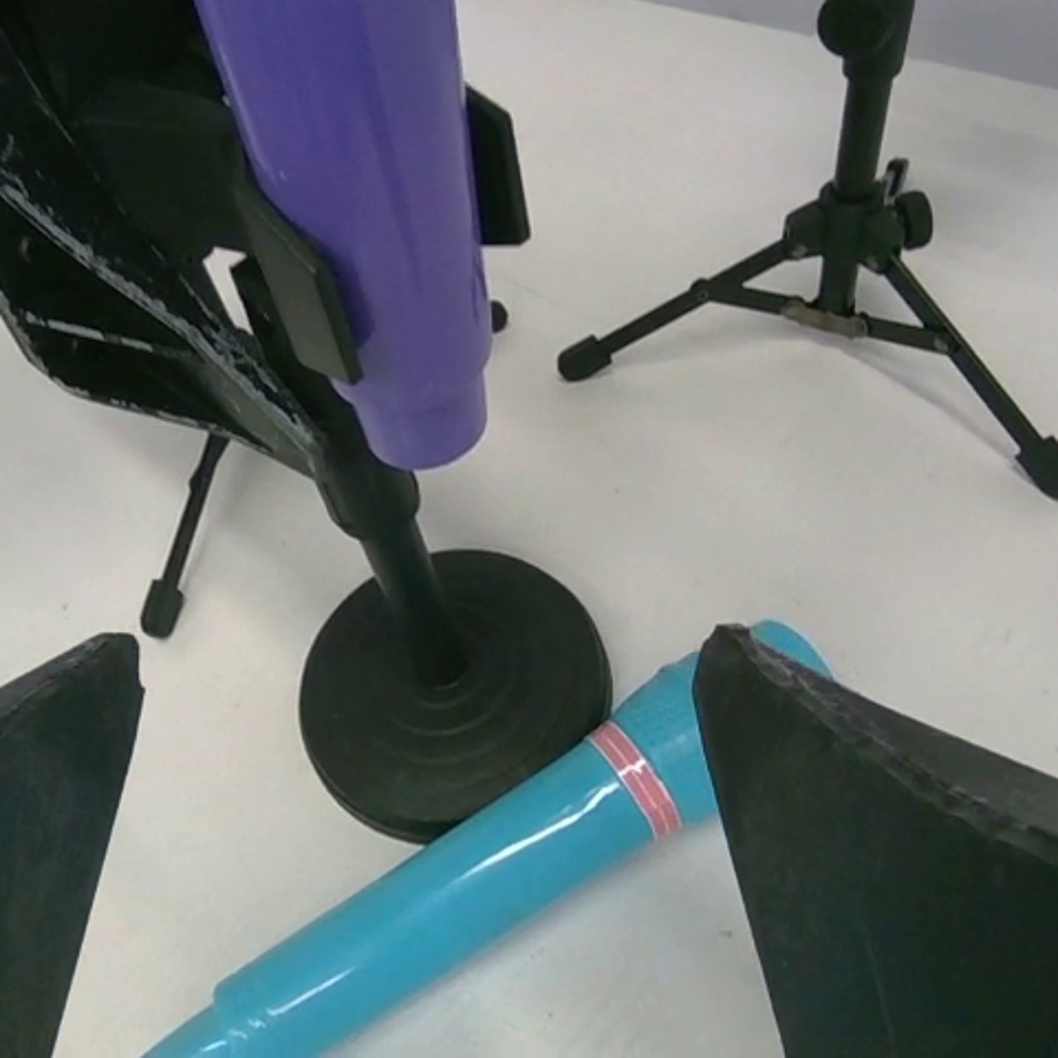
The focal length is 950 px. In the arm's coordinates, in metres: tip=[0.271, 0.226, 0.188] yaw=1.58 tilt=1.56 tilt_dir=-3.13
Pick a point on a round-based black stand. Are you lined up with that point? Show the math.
Round-based black stand: at (422, 750)
Where the gripper would land if lowered straight down: (555, 954)
Offset right in the picture ~ -0.037 m
Offset up in the picture ~ 0.063 m
Picture right, in the arm's axes = (cos(yaw), sin(yaw)) = (cos(1.58), sin(1.58)) = (-0.009, 1.000)
Picture up, in the arm's axes = (-sin(yaw), cos(yaw)) = (-1.000, -0.009)
Move = offset right * picture right + offset up * picture up = -0.037 * (-0.009, 1.000) + 0.063 * (-1.000, -0.009) = (-0.063, -0.038) m
Target = tip + move = (0.271, 0.226) + (-0.063, -0.038) = (0.208, 0.188) m
Distance to move = sqrt((-0.063)**2 + (-0.038)**2) = 0.074 m
Lined up (within 0.02 m)? 0.074 >= 0.02, so no
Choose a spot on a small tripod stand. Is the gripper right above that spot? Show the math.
Small tripod stand: at (862, 221)
Where the gripper would land if lowered straight down: (555, 954)
Offset right in the picture ~ 0.140 m
Offset up in the picture ~ 0.222 m
Picture right, in the arm's axes = (cos(yaw), sin(yaw)) = (cos(1.58), sin(1.58)) = (-0.009, 1.000)
Picture up, in the arm's axes = (-sin(yaw), cos(yaw)) = (-1.000, -0.009)
Move = offset right * picture right + offset up * picture up = 0.140 * (-0.009, 1.000) + 0.222 * (-1.000, -0.009) = (-0.223, 0.138) m
Target = tip + move = (0.271, 0.226) + (-0.223, 0.138) = (0.048, 0.364) m
Distance to move = sqrt((-0.223)**2 + 0.138**2) = 0.262 m
Lined up (within 0.02 m)? 0.262 >= 0.02, so no
